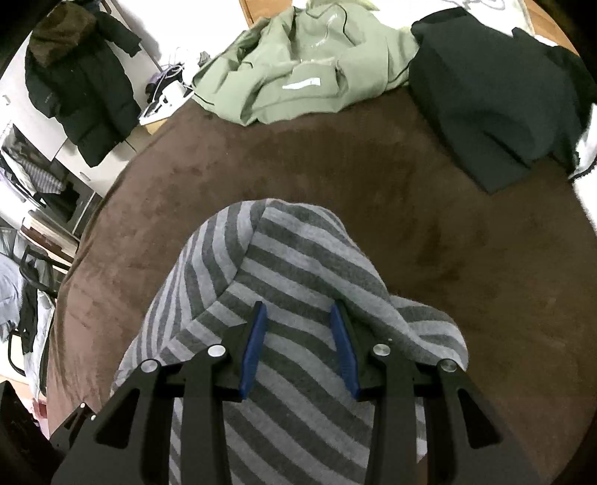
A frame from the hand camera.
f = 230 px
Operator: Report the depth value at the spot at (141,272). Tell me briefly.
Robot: It's 252mm away.
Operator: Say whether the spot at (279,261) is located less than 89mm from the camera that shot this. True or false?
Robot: False
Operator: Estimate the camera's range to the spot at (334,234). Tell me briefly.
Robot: It's about 122mm away.
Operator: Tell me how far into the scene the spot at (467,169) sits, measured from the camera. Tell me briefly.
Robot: Depth: 183mm.
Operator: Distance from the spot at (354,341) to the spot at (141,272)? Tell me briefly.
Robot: approx 285mm
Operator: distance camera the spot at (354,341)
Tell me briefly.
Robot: Estimated at 80mm.
